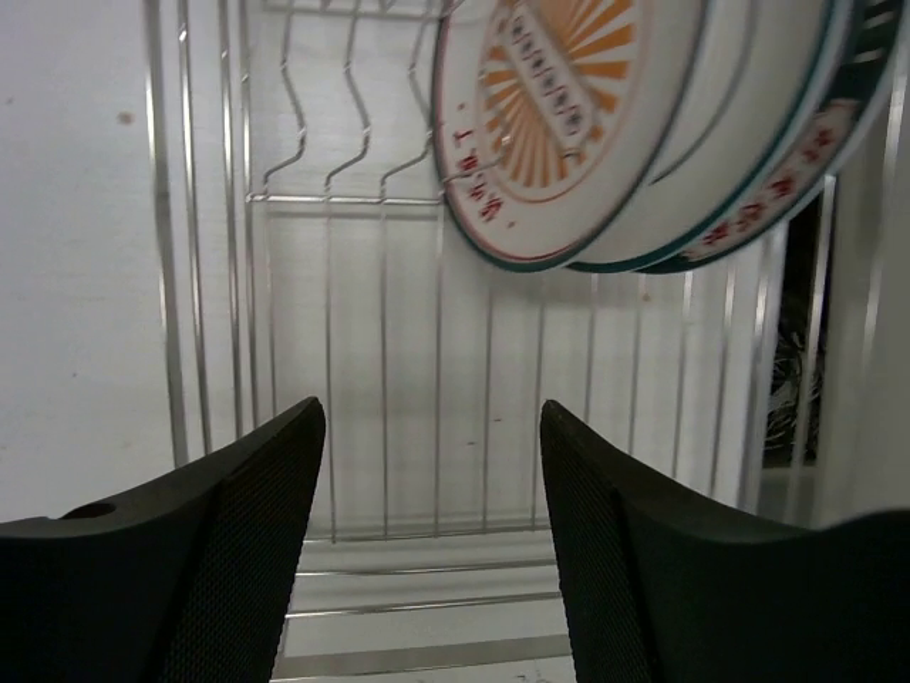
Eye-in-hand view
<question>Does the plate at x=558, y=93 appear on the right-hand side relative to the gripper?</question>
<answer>Yes</answer>
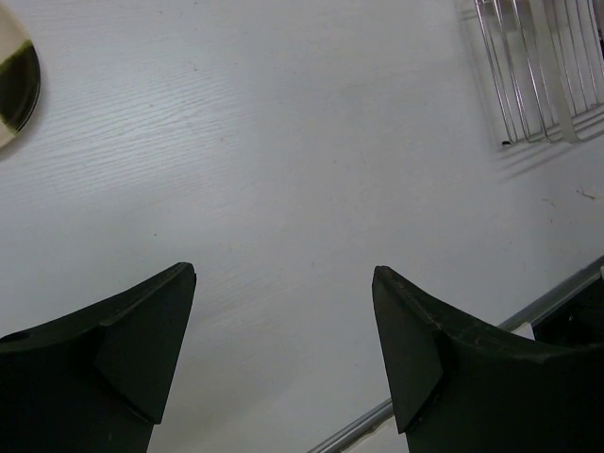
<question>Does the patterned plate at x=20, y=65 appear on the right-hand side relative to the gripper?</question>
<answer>No</answer>
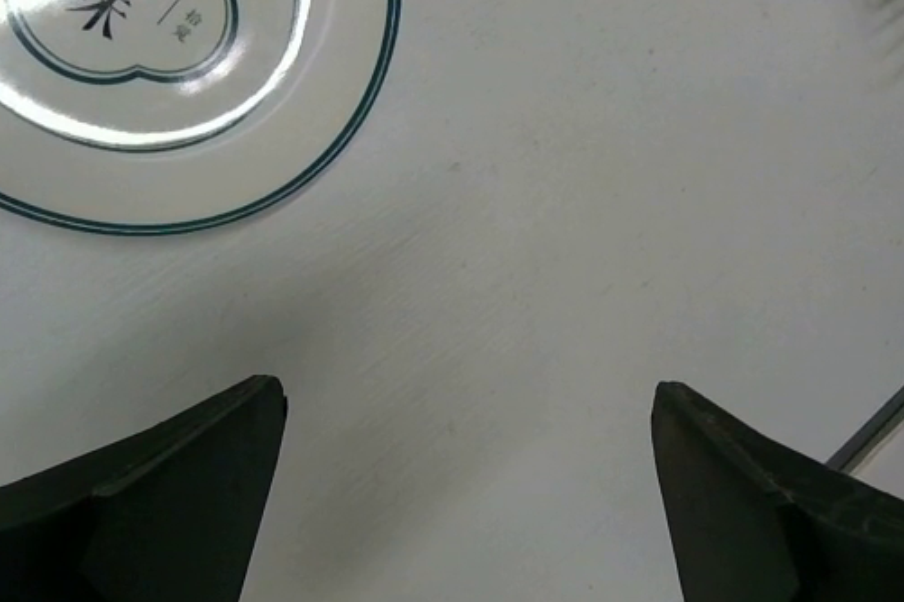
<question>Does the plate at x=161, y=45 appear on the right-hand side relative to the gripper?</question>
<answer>No</answer>
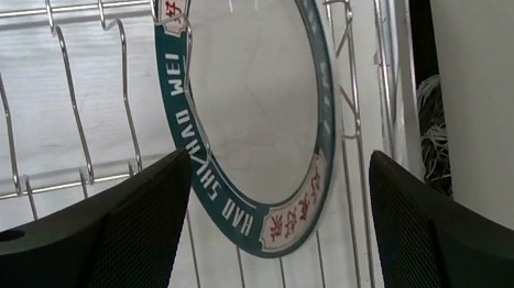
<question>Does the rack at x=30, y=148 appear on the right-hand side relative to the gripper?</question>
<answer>No</answer>
